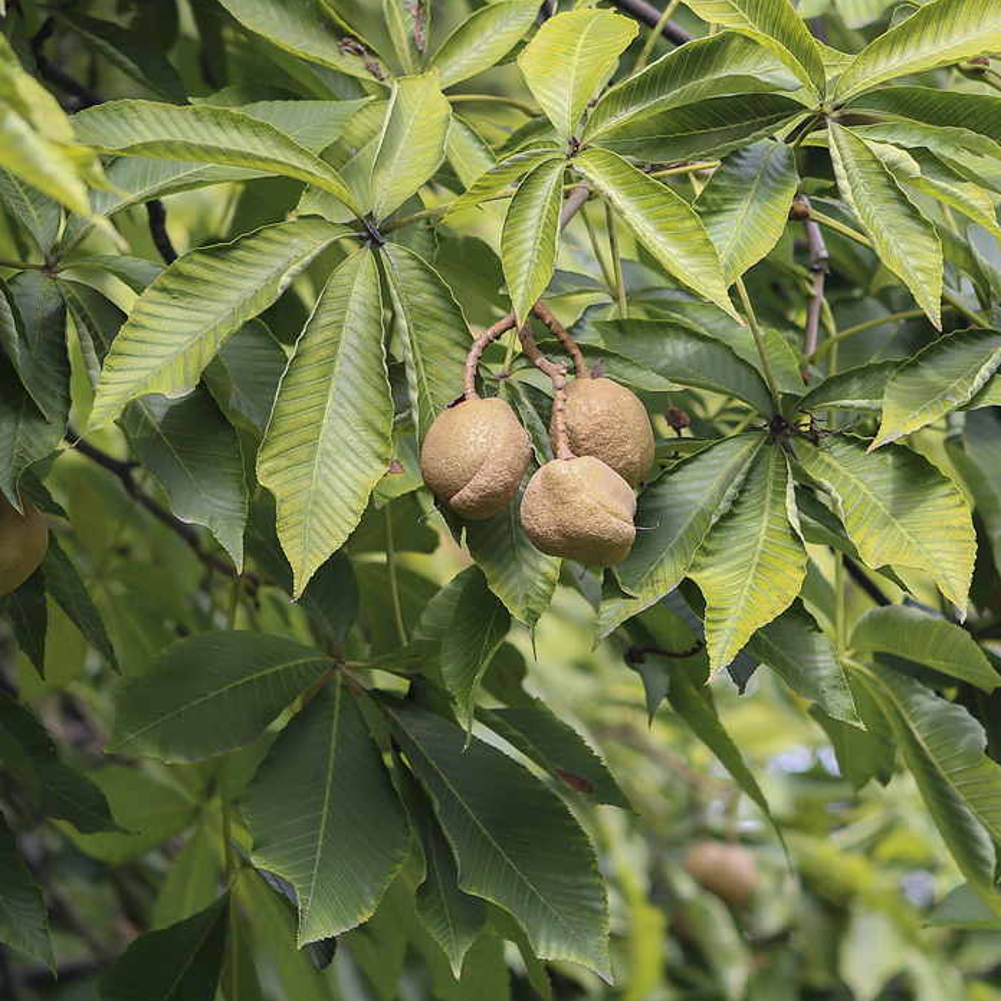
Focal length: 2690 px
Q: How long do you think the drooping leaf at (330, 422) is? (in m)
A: It's about 0.129 meters long.
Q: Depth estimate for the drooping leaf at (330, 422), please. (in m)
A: The drooping leaf at (330, 422) sits about 0.992 meters away.
